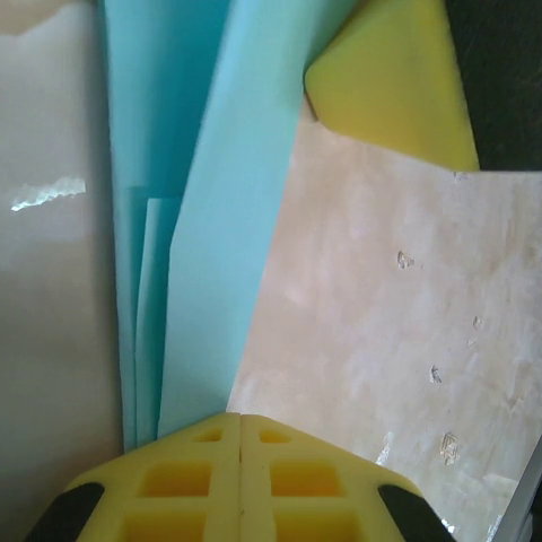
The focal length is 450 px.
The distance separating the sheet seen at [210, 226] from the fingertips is 0.046m.
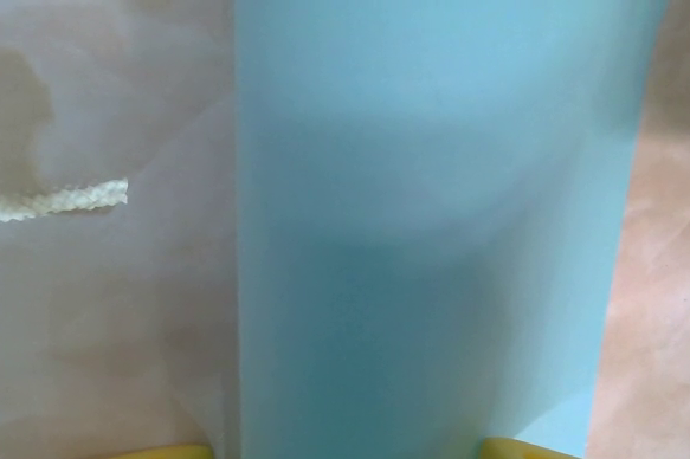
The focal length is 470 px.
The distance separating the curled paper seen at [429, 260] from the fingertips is 0.043m.
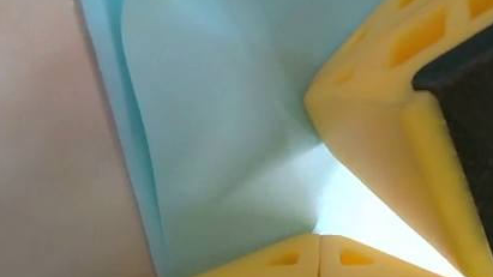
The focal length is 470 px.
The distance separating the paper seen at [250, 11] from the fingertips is 0.050m.
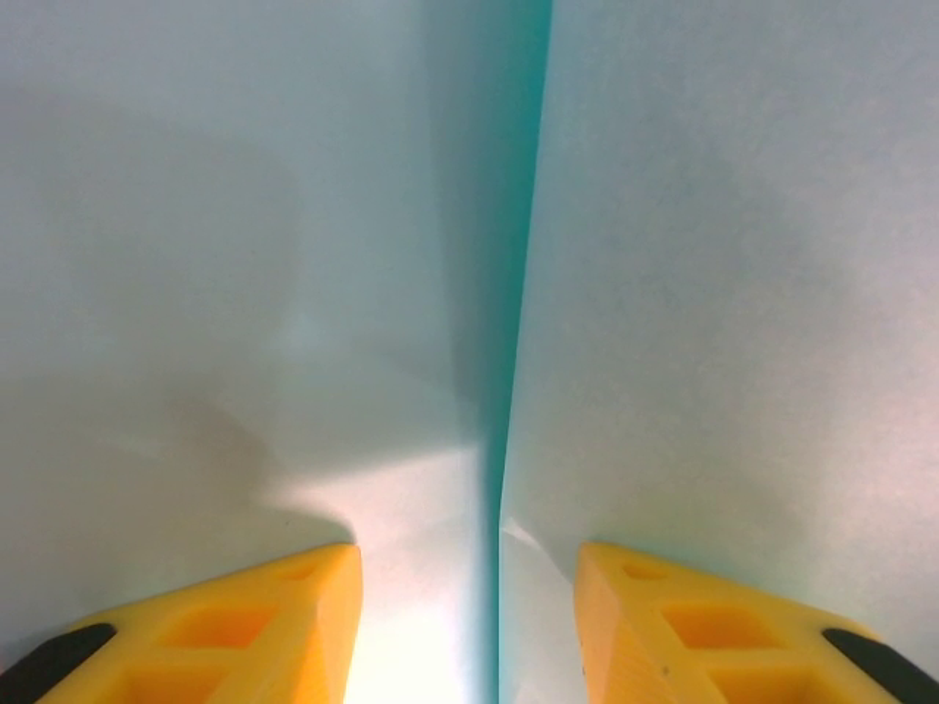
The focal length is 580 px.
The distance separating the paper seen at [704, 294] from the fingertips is 0.056m.
